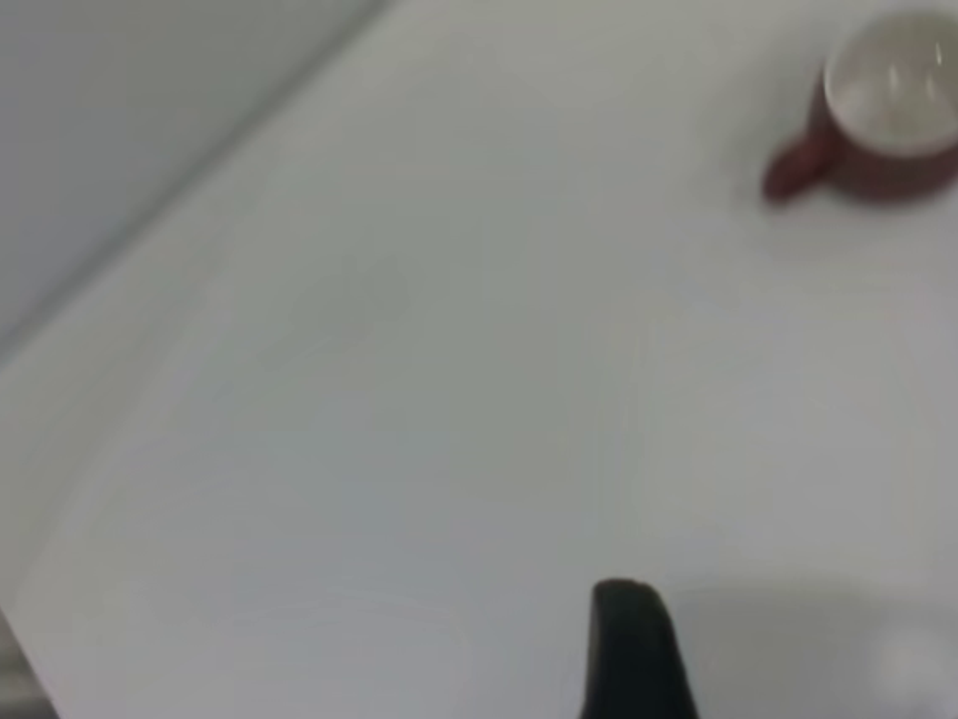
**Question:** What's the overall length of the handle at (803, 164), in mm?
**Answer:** My estimate is 50 mm.

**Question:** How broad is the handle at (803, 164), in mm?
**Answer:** I'd put it at 26 mm.

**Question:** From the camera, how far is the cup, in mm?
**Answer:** It's 567 mm away.

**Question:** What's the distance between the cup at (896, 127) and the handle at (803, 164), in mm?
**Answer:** 50 mm or so.

